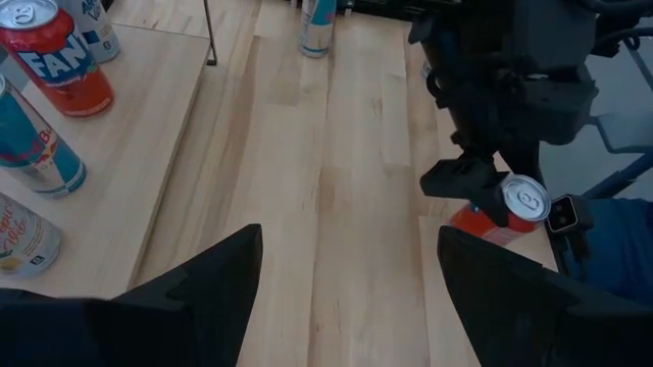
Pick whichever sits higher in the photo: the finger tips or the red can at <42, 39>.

the red can at <42, 39>

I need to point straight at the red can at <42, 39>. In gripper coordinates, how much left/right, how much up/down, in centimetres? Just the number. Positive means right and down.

[-28.1, -8.1]

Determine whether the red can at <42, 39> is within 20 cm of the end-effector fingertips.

no

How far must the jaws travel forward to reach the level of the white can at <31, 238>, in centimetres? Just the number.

15.3

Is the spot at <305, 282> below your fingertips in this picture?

yes

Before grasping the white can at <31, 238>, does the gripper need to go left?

yes

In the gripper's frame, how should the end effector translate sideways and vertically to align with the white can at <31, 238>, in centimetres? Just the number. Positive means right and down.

[-26.8, 8.3]

